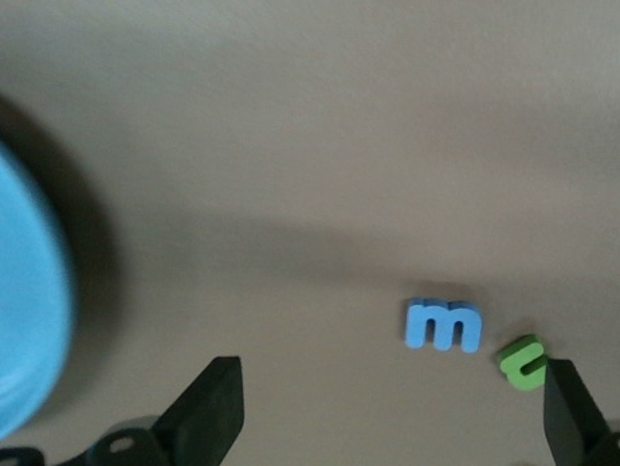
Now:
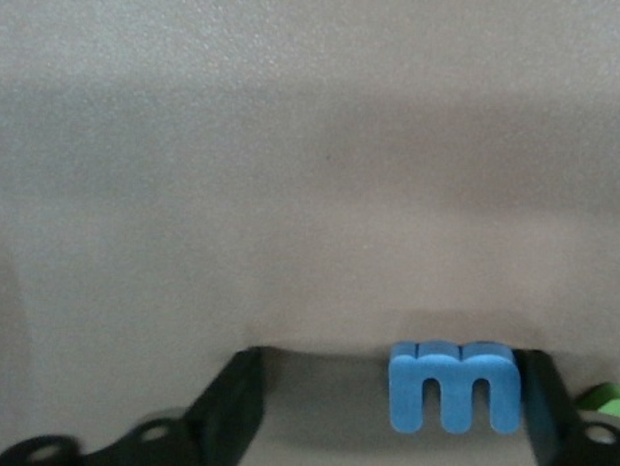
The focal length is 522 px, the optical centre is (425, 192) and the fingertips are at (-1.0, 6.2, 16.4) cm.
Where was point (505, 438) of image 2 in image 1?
[467, 355]
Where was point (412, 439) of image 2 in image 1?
[414, 351]
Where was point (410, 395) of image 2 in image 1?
[418, 327]
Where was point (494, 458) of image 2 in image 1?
[459, 366]
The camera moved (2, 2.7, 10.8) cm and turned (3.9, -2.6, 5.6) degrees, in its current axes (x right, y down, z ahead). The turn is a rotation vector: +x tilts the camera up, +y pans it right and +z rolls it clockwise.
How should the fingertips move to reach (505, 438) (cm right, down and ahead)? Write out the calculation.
In image 1: (467, 355)
Lens distortion: small
With the camera's turn undone = (467, 355) rotated by (-3.9, 2.6, -5.6) degrees = (510, 390)
Shift in y = 390 - 438 = -48 px
Pixels from centre = 390 - 192 = 198 px
Depth = (focal length * move down - pixels from centre * move ahead) / shift = (522 * 2.7 - 198 * 10.8) / (-48) = (1409.4 - 2138.4) / (-48) = -729 / (-48) = 15.2 cm
Right of the camera = (x - centre x) * depth / focal length = (505 - 425) * 15.2 / 522 = 2.3 cm
Down from the camera = (y - centre y) * depth / focal length = (438 - 192) * 15.2 / 522 = 7.2 cm
From the fingertips = (right, down, depth) - fingertips = (2.3, 7.2, 15.2) - (-1.0, 6.2, 16.4) = (3.3, 1.0, -1.2) cm
If I closed now, would that point be between the fingertips? maybe
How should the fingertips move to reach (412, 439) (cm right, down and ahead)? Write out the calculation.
In image 1: (414, 351)
Lens distortion: small
With the camera's turn undone = (414, 351) rotated by (-3.9, 2.6, -5.6) degrees = (455, 390)
Shift in y = 390 - 439 = -49 px
Pixels from centre = 390 - 192 = 198 px
Depth = (focal length * move down - pixels from centre * move ahead) / shift = (522 * 2.7 - 198 * 10.8) / (-49) = (1409.4 - 2138.4) / (-49) = -729 / (-49) = 14.9 cm
Right of the camera = (x - centre x) * depth / focal length = (412 - 425) * 14.9 / 522 = -0.4 cm
Down from the camera = (y - centre y) * depth / focal length = (439 - 192) * 14.9 / 522 = 7.1 cm
From the fingertips = (right, down, depth) - fingertips = (-0.4, 7.1, 14.9) - (-1.0, 6.2, 16.4) = (0.6, 0.9, -1.5) cm
If I closed now, would that point be between the fingertips? yes
